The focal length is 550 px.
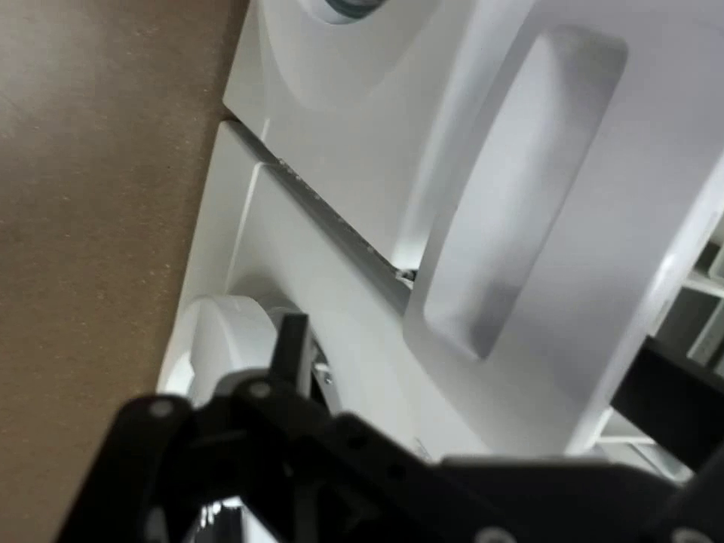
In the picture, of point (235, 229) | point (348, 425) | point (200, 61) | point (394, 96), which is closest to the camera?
point (348, 425)

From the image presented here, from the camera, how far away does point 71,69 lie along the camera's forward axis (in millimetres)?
686

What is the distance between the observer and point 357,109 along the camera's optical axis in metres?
0.304

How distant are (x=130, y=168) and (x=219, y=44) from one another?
20.9 centimetres

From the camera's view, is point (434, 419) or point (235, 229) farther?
point (235, 229)

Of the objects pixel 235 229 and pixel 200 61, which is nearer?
pixel 235 229

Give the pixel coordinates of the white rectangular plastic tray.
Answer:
(619, 225)

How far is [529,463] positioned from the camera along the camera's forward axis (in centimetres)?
9.8

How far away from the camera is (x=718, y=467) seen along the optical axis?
0.088 m

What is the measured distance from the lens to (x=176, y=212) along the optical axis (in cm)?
80.8

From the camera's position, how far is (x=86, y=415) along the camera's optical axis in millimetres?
893

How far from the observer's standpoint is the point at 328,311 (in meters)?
0.413

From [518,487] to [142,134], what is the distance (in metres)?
0.765

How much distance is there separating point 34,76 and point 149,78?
133 millimetres

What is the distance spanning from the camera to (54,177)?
729 mm

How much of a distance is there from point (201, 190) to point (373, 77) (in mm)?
576

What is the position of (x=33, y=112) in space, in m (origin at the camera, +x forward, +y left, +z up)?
(0.689, 0.412, 0.199)

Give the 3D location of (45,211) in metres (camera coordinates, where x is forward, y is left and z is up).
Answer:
(0.742, 0.427, 0.081)
